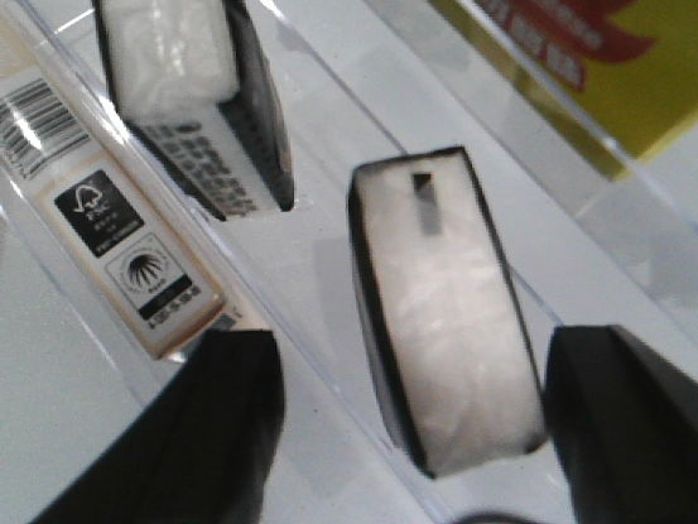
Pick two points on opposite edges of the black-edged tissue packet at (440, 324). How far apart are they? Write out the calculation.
Actual span ≈ 5.4 cm
Edge pixels: (396, 157), (478, 465)
Apparent span = √((478 - 396)² + (465 - 157)²) = 319 px
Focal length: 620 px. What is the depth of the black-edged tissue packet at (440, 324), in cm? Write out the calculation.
Distance from the camera = focal length · actual span / apparent span = 620 · 5.4 / 319 = 10.5 cm
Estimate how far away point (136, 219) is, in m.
0.170
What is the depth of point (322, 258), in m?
0.258
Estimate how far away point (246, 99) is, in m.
0.126
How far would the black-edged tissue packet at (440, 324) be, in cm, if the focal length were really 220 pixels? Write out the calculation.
Distance from the camera = focal length · actual span / apparent span = 220 · 5.4 / 319 = 3.7 cm
